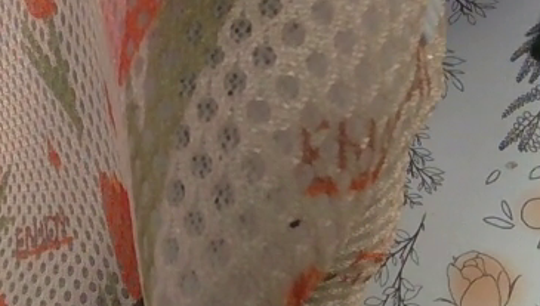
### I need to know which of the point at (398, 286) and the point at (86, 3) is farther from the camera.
The point at (398, 286), by depth.

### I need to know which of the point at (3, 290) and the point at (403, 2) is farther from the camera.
The point at (3, 290), by depth.

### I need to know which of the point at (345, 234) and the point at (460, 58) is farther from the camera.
The point at (460, 58), by depth.

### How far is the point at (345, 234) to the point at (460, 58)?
That's roughly 16.3 cm.

